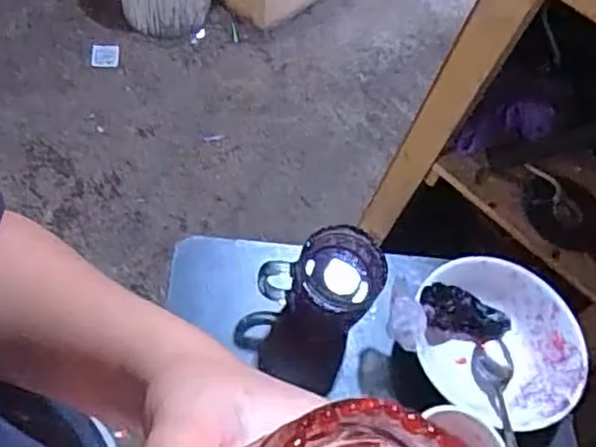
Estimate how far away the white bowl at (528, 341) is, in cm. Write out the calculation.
Edges: (497, 258), (497, 428)
Real span ≈ 16.4 cm
Span in pixels = 428 − 258 = 170 px
Focal length ≈ 640 px
Depth = focal length × real span ÷ span in pixels = 640 × 16.4 ÷ 170 = 61.7 cm
